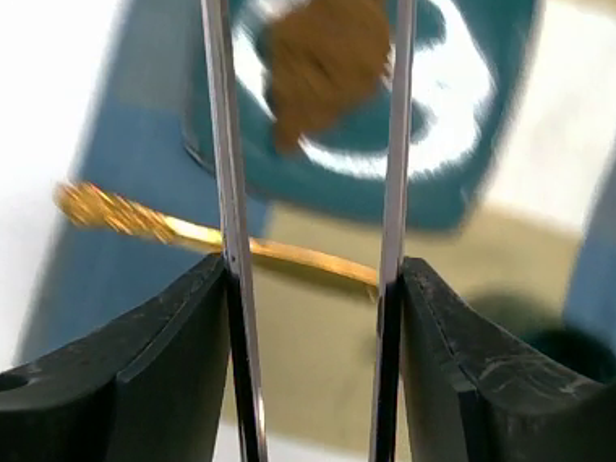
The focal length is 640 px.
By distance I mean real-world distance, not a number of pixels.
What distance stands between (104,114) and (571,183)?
0.957ft

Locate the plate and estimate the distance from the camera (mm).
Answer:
(480, 162), 377 mm

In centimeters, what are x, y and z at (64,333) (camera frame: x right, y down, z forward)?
(-14.8, 6.2, 39.7)

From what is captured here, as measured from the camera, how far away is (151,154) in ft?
1.248

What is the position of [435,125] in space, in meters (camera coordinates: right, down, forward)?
(0.076, -0.063, 0.373)

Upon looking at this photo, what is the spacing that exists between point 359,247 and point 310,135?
0.077 meters

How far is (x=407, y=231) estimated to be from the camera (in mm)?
393

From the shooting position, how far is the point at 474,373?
0.263ft

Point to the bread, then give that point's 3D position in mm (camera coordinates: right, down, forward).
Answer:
(331, 44), at (14, -107, 360)

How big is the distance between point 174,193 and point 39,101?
93 millimetres

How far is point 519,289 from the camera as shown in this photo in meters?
0.408

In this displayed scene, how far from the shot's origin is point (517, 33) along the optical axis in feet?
1.197

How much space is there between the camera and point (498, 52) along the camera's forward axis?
0.367 meters

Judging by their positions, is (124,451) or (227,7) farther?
(227,7)

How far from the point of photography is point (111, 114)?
0.375m

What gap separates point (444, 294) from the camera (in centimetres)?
11.6

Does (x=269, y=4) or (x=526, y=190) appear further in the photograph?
(x=526, y=190)

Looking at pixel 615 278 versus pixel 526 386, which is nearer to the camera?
pixel 526 386

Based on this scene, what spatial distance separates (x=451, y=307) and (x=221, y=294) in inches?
2.04
